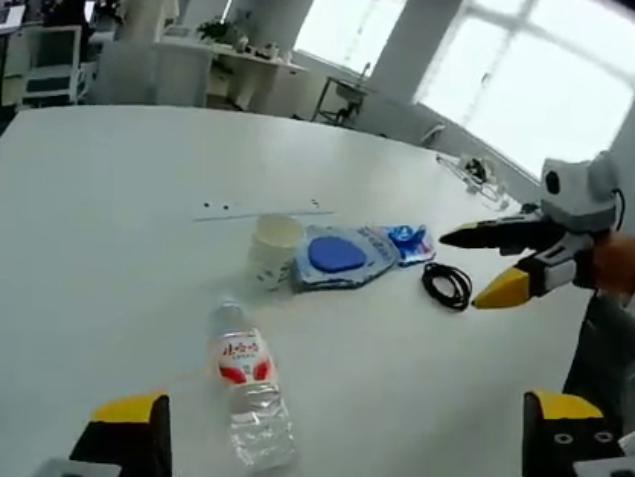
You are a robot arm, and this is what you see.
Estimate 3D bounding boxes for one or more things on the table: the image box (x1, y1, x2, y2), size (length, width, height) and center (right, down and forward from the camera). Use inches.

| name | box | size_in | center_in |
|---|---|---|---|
| clear plastic bottle | [210, 300, 295, 471] | [6.1, 1.9, 2.2] | [-2.8, 5.1, 10.4] |

